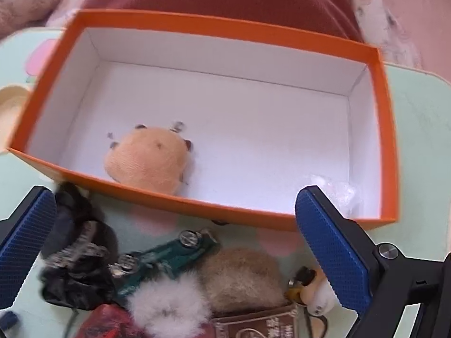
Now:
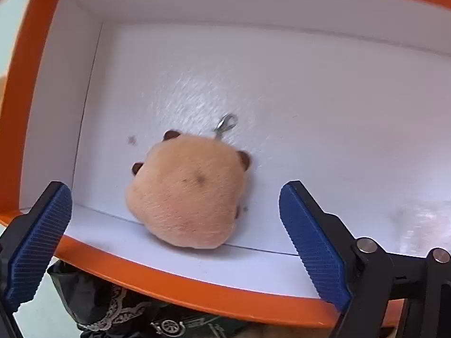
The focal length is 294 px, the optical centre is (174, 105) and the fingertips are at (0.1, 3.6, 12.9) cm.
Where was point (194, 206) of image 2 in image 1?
[153, 158]
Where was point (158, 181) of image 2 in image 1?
[130, 145]
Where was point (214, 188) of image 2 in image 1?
[167, 151]
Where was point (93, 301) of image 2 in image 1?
[67, 233]
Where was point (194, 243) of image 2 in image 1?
[151, 187]
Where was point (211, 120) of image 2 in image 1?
[167, 124]
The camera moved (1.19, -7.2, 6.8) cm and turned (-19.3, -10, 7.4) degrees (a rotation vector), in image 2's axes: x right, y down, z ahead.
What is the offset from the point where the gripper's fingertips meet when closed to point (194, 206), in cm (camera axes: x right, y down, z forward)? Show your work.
Same point in image 1: (153, 158)
Lens distortion: small
With the camera's turn undone = (153, 158) rotated by (19.3, 10, -7.4) degrees = (205, 57)
Shift in y = 57 - 206 = -149 px
Pixels from centre = 57 - 105 = -48 px
Depth = (focal length * move down - pixels from centre * move ahead) / shift = (294 * (-7.2) - (-48) * 6.8) / (-149) = (-2116.8 - (-326.4)) / (-149) = -1790.4 / (-149) = 12.0 cm
Right of the camera ≈ 0.9 cm
Down from the camera ≈ 4.3 cm
From the fingertips = (right, down, depth) - fingertips = (0.9, 4.3, 12.0) - (0.1, 3.6, 12.9) = (0.8, 0.7, -0.9) cm
If I closed now, would that point be between the fingertips? yes
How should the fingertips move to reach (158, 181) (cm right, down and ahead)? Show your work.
Same point in image 1: (130, 145)
Lens distortion: small
With the camera's turn undone = (130, 145) rotated by (19.3, 10, -7.4) degrees = (181, 47)
Shift in y = 47 - 181 = -134 px
Pixels from centre = 47 - 105 = -58 px
Depth = (focal length * move down - pixels from centre * move ahead) / shift = (294 * (-7.2) - (-58) * 6.8) / (-134) = (-2116.8 - (-394.4)) / (-134) = -1722.4 / (-134) = 12.9 cm
Right of the camera = (x - centre x) * depth / focal length = (158 - 174) * 12.9 / 294 = -0.7 cm
Down from the camera = (y - centre y) * depth / focal length = (181 - 105) * 12.9 / 294 = 3.3 cm
From the fingertips = (right, down, depth) - fingertips = (-0.7, 3.3, 12.9) - (0.1, 3.6, 12.9) = (-0.8, -0.3, 0.0) cm
If I closed now, would that point be between the fingertips? yes
